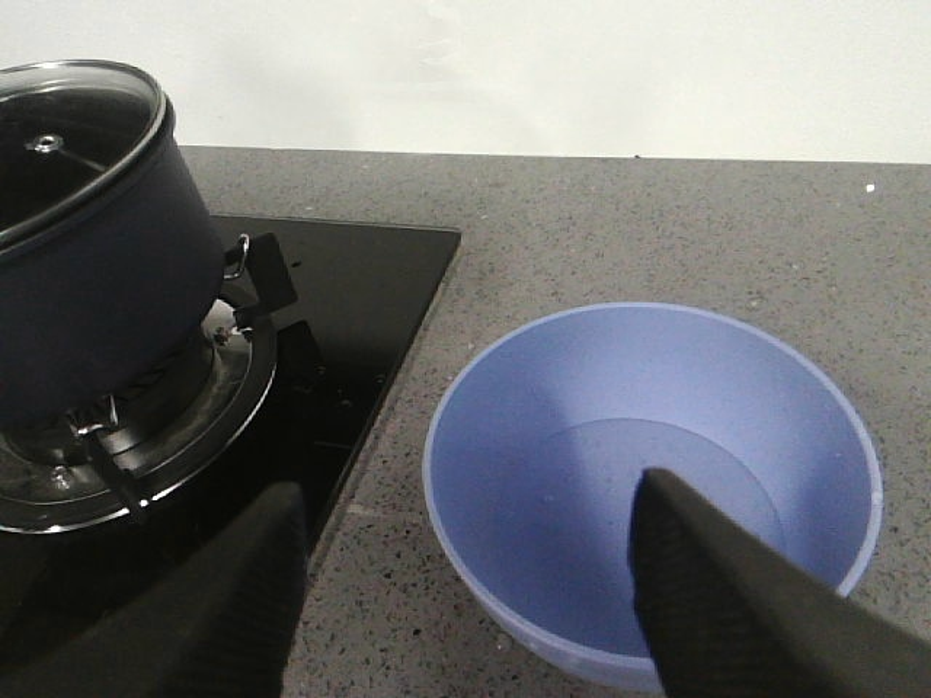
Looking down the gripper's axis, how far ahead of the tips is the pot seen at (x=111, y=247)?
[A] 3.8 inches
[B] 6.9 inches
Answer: [B] 6.9 inches
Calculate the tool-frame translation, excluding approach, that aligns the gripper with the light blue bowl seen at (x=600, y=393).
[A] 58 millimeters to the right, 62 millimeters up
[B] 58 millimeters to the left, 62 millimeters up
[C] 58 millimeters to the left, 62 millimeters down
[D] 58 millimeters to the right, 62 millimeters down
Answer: [D] 58 millimeters to the right, 62 millimeters down
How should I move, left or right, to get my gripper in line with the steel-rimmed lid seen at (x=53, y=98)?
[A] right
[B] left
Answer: [B] left
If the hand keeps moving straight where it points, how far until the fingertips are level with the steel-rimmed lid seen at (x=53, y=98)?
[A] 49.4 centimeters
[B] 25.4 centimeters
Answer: [B] 25.4 centimeters
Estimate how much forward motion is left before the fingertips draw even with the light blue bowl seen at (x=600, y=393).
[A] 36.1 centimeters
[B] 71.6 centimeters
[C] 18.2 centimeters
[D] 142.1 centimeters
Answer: [C] 18.2 centimeters
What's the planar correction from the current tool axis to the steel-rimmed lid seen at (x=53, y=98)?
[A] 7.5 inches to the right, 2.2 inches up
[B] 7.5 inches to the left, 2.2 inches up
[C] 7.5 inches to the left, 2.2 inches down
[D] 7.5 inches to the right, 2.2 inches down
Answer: [B] 7.5 inches to the left, 2.2 inches up
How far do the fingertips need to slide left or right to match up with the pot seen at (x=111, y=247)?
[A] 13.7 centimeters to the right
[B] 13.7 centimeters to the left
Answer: [B] 13.7 centimeters to the left
